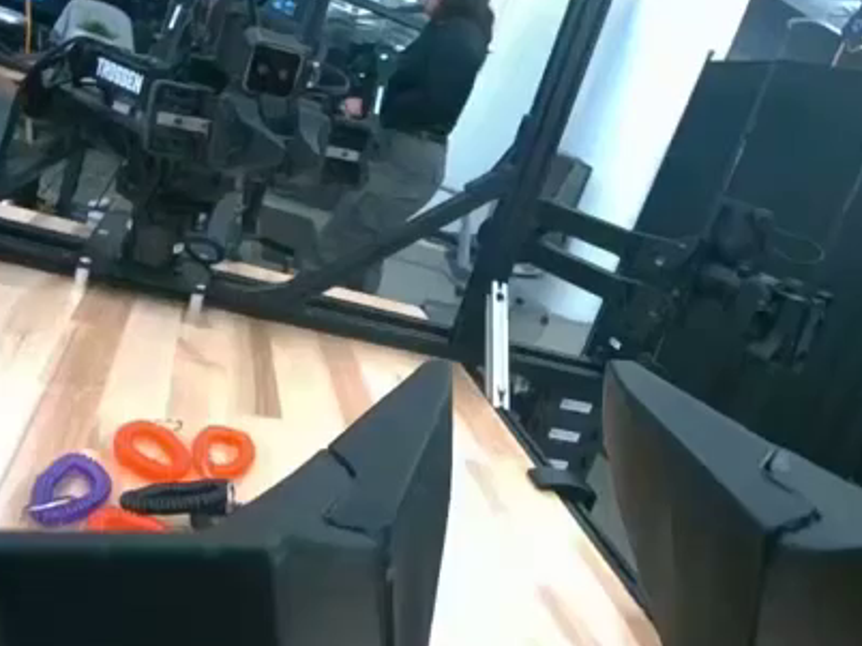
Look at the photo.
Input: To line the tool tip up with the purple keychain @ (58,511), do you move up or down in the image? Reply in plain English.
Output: Direction: down.
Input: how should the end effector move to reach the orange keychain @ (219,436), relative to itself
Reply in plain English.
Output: About 19.2 cm to the left, 22.5 cm down and 33.3 cm forward.
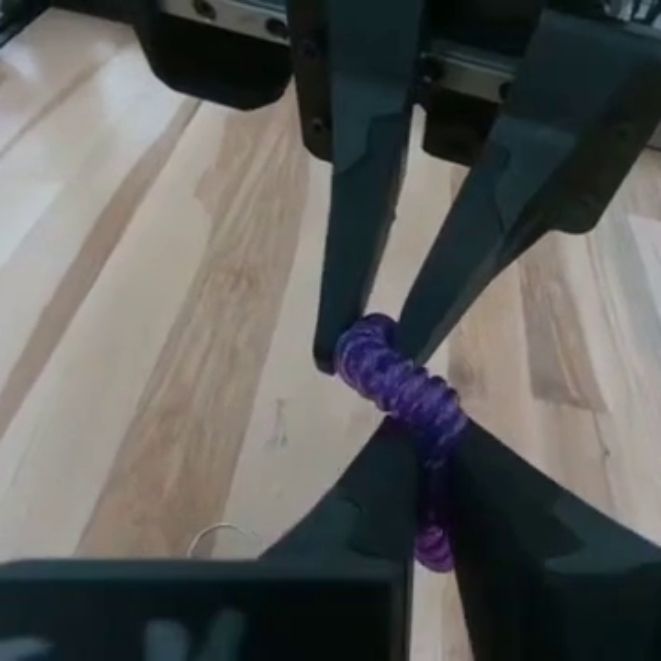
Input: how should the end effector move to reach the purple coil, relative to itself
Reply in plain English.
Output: About 0.3 cm to the left, 1.0 cm up and 0.2 cm back.
